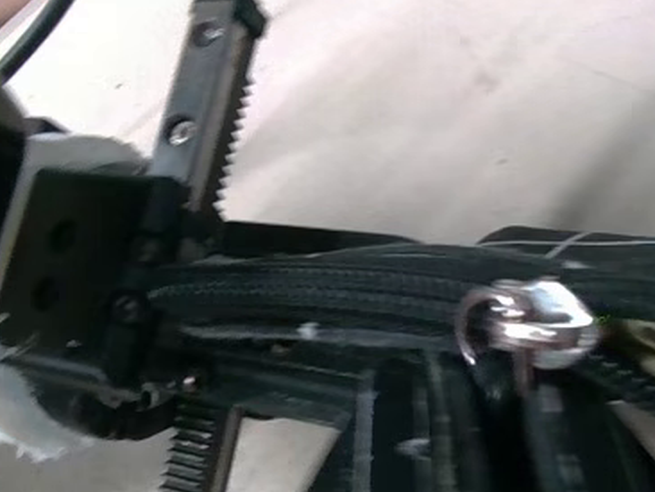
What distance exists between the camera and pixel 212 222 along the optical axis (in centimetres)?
13.4

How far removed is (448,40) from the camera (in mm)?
266

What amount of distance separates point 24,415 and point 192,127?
0.06 meters

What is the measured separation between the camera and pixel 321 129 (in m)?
0.27

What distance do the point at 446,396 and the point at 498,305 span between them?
0.52 inches

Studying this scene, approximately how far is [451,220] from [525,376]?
0.466 ft

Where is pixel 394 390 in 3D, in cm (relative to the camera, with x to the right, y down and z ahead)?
(0.7, 1.6, 7.5)

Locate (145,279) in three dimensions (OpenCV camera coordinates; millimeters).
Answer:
(-30, 6, 122)

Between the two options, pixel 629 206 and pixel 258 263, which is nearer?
pixel 258 263

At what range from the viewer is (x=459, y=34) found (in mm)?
265

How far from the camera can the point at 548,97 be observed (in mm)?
224

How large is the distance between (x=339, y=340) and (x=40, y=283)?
0.181ft

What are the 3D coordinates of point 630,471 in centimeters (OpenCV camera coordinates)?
(2.8, 2.1, 6.2)

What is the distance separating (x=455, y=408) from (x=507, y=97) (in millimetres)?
181

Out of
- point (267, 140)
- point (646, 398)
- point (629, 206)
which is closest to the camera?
point (646, 398)

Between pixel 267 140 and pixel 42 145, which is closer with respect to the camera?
pixel 42 145

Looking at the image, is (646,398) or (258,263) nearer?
(646,398)

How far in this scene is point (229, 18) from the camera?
14.3 cm

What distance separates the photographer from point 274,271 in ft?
0.36

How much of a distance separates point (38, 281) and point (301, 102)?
0.18 meters

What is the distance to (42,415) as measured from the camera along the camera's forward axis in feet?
0.42

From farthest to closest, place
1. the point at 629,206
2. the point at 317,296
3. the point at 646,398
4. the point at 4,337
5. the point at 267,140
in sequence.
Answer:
the point at 267,140, the point at 629,206, the point at 4,337, the point at 317,296, the point at 646,398

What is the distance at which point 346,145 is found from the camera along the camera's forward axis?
0.26 metres
